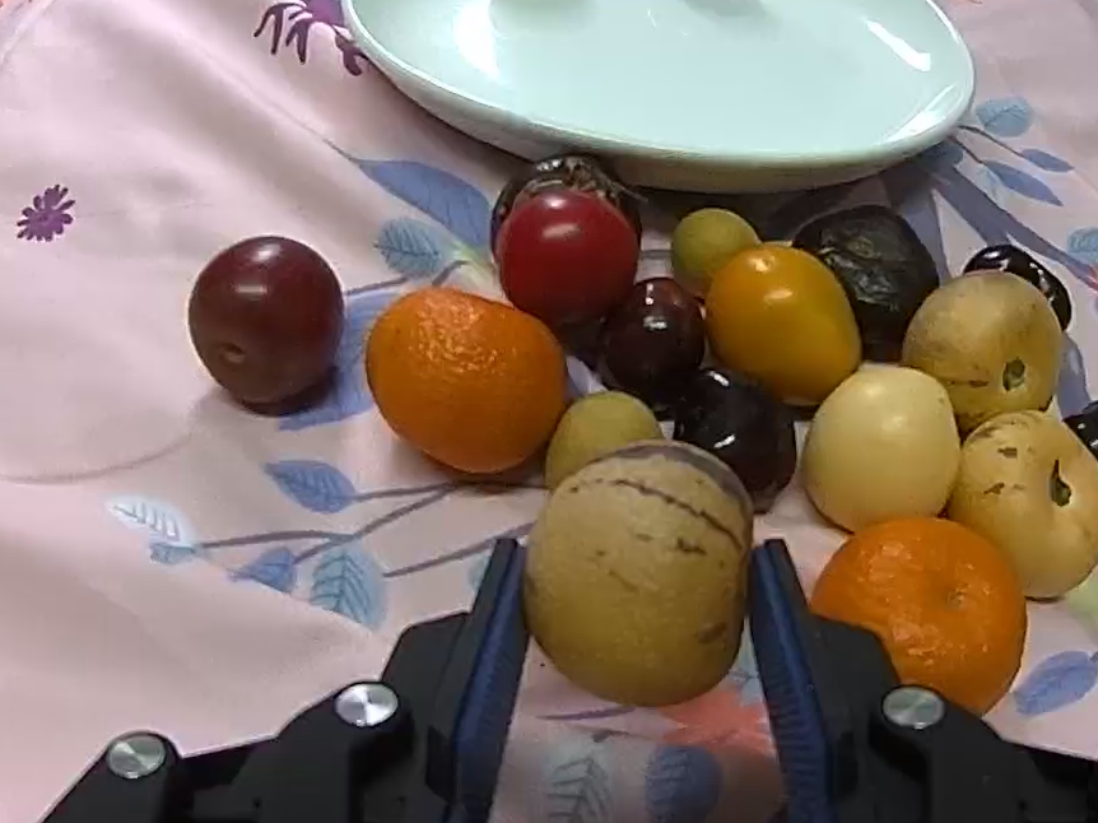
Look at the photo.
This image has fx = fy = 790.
Query: Imagine walking toward the camera from a point far beyond both objects along its line of sight. Which would you reach second, the yellow fruit at <640, 548> or the tomato at <562, 249>?
A. the tomato B. the yellow fruit
Result: B
Query: Counting pixel columns from the left edge, does the white plate at <810, 70> come after the middle column?
A. yes B. no
Result: A
Query: To look directly at the white plate at <810, 70>, should a person facing the camera head-on turn left or right?
A. left B. right
Result: A
